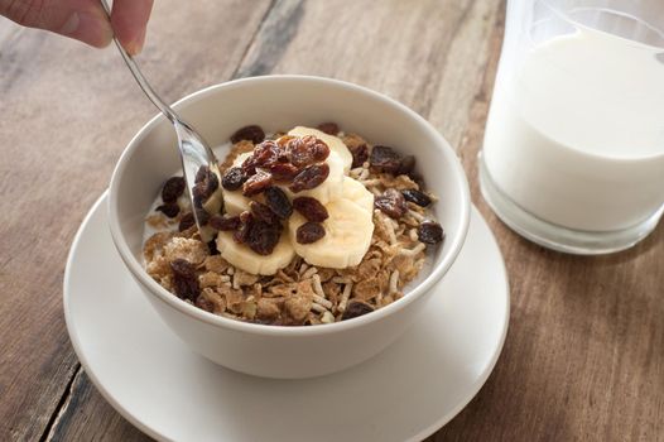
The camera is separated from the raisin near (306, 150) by 473 millimeters.
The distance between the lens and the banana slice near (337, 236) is 461 millimeters.
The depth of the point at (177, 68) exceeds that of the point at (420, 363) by 158 millimeters.
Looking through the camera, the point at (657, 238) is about 567 millimeters away.
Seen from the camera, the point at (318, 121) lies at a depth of 535 millimeters.
